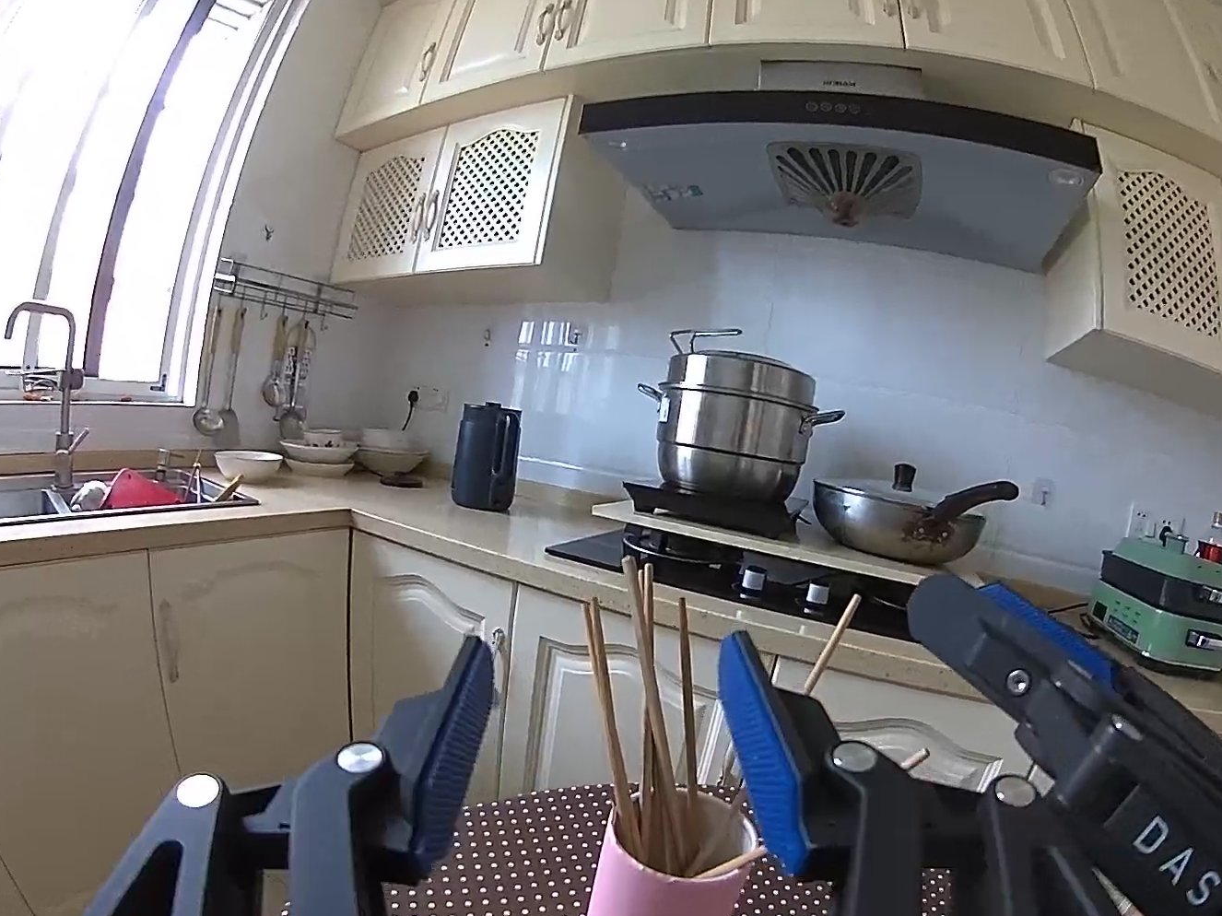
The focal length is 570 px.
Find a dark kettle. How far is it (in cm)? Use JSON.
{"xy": [483, 481], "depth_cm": 119.5}
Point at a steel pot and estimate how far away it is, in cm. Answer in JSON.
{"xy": [876, 518], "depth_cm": 77.5}
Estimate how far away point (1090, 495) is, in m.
0.90
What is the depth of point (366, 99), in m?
1.20
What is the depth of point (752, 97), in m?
0.71
